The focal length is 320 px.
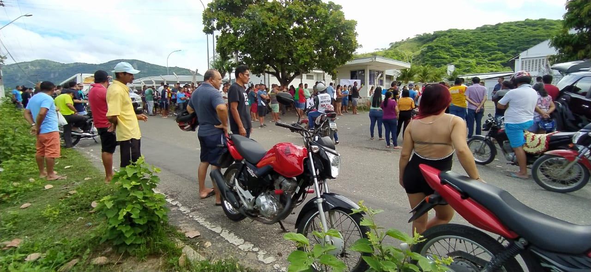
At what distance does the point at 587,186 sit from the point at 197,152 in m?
7.12

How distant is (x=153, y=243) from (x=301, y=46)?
531 inches

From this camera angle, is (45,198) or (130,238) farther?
(45,198)

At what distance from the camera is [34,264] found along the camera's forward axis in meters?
2.63

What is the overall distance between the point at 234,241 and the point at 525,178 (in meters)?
4.88

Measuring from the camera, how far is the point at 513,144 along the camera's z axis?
522 centimetres

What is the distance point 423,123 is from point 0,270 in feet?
11.4

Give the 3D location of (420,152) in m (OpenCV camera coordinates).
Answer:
(0.99, 0.13, 2.53)

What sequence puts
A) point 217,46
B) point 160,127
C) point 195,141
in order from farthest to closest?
point 217,46 → point 160,127 → point 195,141

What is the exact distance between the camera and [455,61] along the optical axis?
59500 millimetres

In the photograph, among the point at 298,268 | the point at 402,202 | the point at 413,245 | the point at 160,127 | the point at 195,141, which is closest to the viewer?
the point at 298,268

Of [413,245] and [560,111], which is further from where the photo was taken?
[560,111]

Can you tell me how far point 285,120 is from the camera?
49.1ft

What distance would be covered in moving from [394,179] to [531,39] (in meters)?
77.0

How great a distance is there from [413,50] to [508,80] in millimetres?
75361

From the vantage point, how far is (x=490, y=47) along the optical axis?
216 feet

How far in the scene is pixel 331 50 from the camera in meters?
16.7

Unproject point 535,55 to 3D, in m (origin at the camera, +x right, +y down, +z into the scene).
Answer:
(23.93, -8.05, 31.88)

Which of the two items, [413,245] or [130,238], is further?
[130,238]

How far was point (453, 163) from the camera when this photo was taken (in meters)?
6.30

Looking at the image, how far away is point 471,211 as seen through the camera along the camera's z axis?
5.72 ft

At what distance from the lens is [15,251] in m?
2.88

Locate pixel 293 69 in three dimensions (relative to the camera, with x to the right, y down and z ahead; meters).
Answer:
(-0.11, -3.39, 16.22)
